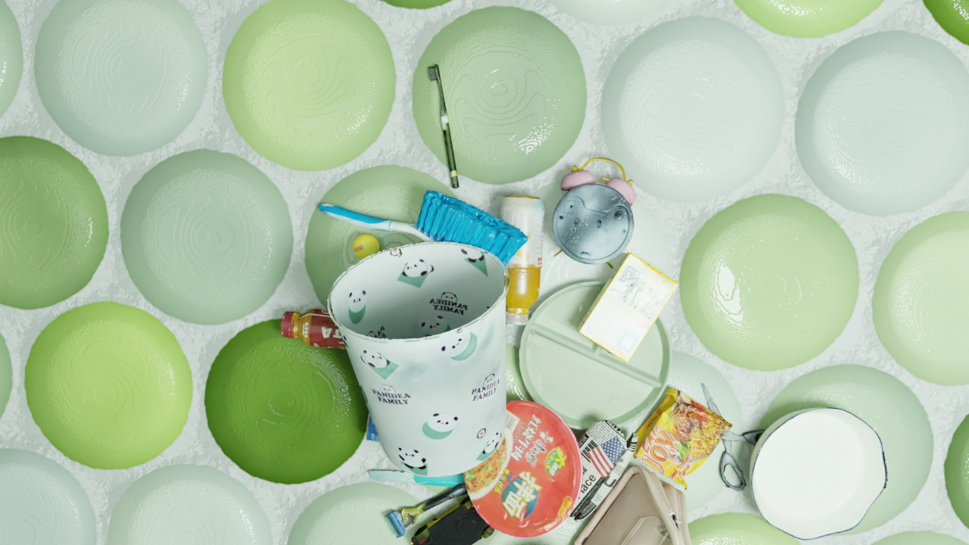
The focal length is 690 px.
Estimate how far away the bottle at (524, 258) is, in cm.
102.5
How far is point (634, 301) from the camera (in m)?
1.00
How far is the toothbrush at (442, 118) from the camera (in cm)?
104.1
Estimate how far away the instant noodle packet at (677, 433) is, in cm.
104.8
